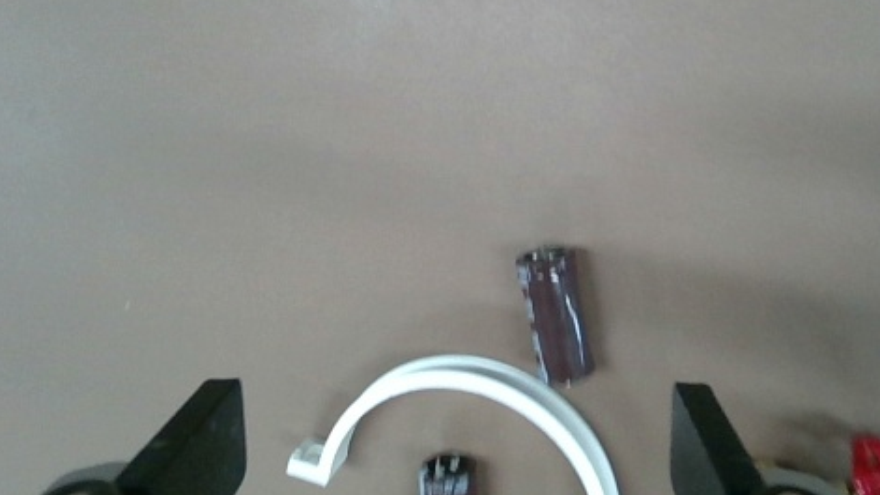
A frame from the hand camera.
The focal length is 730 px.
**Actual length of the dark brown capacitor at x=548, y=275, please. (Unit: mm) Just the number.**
66

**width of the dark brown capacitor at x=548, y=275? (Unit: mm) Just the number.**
24

